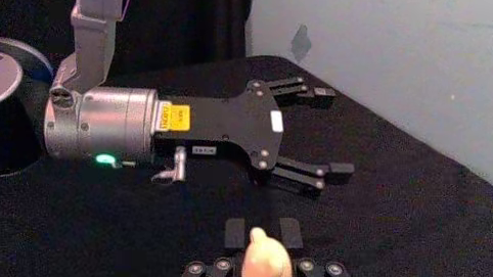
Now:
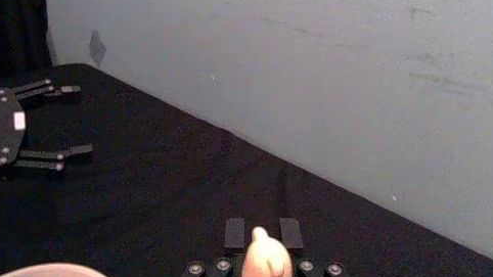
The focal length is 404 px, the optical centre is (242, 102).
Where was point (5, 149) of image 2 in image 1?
[264, 152]
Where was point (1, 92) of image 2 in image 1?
[256, 85]
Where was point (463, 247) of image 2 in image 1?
out of view
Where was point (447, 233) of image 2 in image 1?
out of view
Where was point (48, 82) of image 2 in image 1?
[300, 80]
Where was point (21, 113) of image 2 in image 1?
[278, 113]
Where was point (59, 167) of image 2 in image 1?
[320, 184]
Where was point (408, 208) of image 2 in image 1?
out of view
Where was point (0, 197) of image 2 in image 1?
[217, 189]
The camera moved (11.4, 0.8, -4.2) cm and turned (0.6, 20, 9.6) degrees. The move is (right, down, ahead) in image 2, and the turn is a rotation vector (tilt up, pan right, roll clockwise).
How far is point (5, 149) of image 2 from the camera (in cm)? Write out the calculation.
Same point in image 1: (264, 152)
Lens distortion: small
Corrected for the turn = (264, 152) rotated by (-0.6, -20, -9.6) degrees = (129, 166)
Disparity in x = 129 - 5 = 124 px
Pixels from centre = 129 - 242 = -113 px
Depth = (focal length × move right - pixels from centre × move ahead) / disparity = (404 × 11.4 - (-113) × (-4.2)) / 124 = (4605.6 - 474.6) / 124 = 4131 / 124 = 33.3 cm
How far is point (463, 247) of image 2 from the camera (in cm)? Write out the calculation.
Same point in image 1: out of view, so can't triangulate
Depth ≈ 39.0 cm
